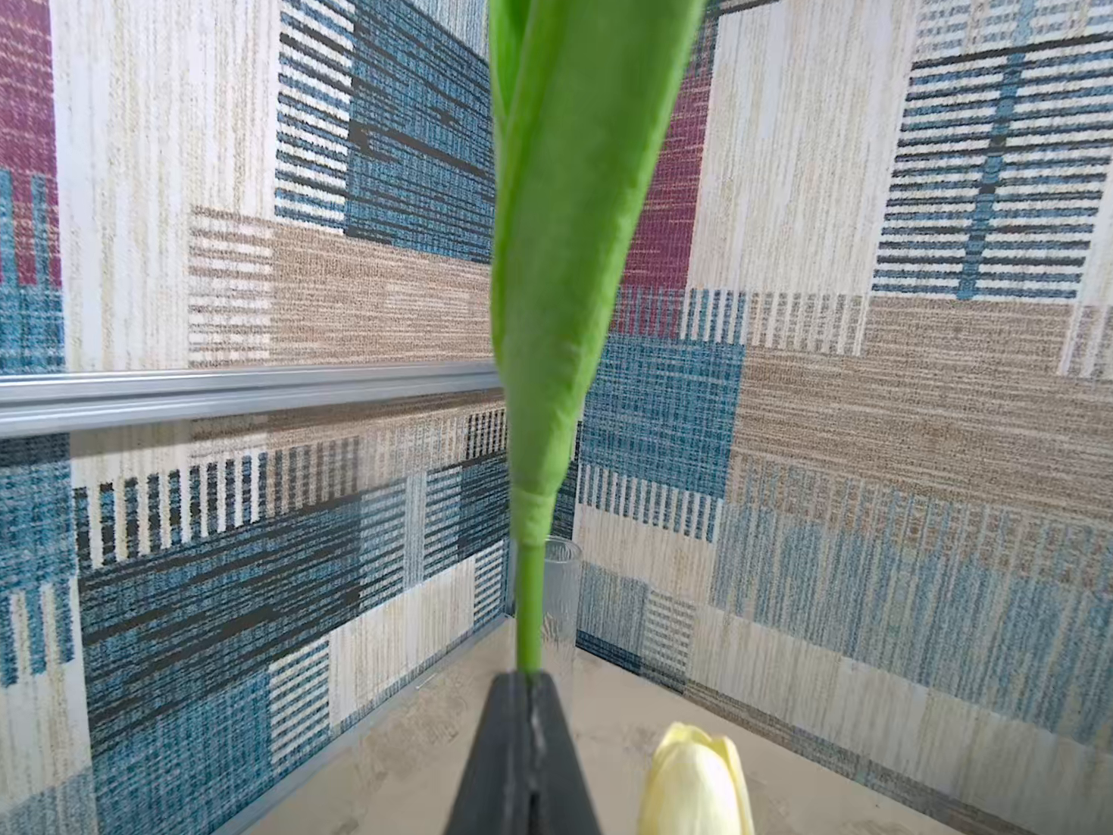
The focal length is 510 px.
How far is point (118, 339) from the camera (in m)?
0.361
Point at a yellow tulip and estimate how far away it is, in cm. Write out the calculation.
Position in the image: (693, 833)
Opposite edges: (642, 801), (748, 801)
Size in the image = 748 - 642 = 106 px
Actual size ≈ 3.2 cm
Depth = focal length · actual size / size in the image = 510 · 3.2 / 106 = 15.4 cm
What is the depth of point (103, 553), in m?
0.378
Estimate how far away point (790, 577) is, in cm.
64.0
